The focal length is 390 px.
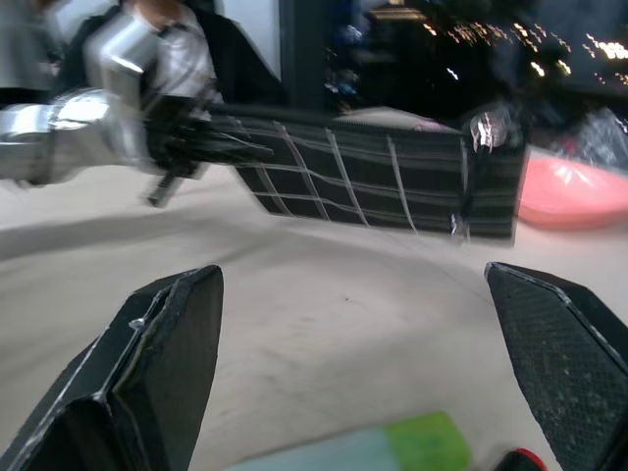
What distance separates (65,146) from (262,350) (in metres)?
0.222

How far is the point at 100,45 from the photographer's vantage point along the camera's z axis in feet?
0.772

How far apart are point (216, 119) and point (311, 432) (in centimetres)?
21.4

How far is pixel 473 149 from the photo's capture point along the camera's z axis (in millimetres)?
222

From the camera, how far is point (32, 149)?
298 mm

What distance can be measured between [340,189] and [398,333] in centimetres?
10.9

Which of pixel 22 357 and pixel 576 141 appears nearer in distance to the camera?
pixel 22 357

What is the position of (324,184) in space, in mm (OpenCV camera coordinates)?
(12, -39, 289)

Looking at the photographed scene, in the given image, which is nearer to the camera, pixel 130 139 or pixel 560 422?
pixel 560 422

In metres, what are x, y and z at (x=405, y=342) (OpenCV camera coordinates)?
(0.062, 0.067, 0.247)

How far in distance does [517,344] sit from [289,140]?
212mm

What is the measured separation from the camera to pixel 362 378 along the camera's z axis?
0.734 feet

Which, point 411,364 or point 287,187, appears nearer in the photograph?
point 411,364

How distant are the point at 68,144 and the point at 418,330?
29.6cm

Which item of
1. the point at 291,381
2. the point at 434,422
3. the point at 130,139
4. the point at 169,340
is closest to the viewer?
the point at 169,340

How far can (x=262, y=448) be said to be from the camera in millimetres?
186

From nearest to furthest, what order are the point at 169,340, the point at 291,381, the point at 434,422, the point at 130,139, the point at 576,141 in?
1. the point at 169,340
2. the point at 434,422
3. the point at 291,381
4. the point at 130,139
5. the point at 576,141

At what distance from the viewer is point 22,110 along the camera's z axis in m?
0.301

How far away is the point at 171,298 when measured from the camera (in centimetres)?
7.4

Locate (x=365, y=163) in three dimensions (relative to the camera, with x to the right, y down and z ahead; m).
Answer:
(0.038, -0.049, 0.257)

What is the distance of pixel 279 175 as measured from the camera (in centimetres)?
29.7

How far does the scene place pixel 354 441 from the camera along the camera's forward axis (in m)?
0.179

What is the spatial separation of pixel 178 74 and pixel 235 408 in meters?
0.216
